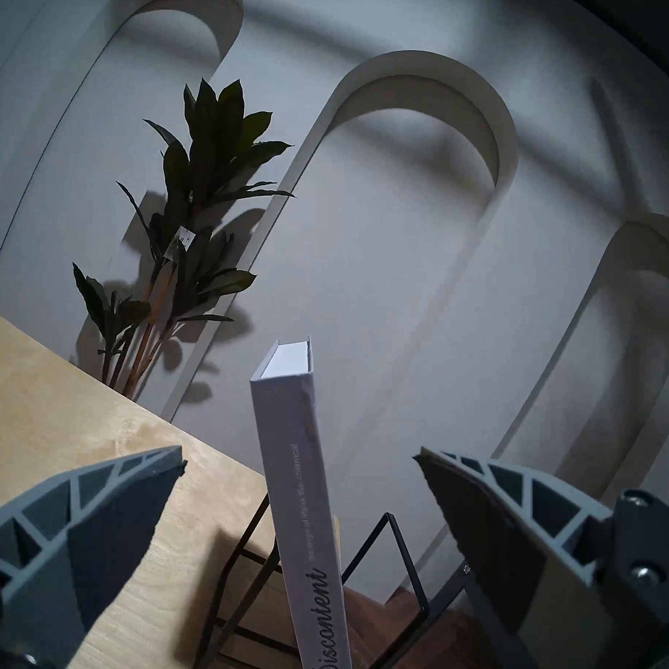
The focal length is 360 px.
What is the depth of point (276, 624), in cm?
30.6
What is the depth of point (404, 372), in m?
1.431
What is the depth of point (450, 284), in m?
1.484
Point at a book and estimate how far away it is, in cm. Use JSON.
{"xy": [281, 384], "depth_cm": 16.8}
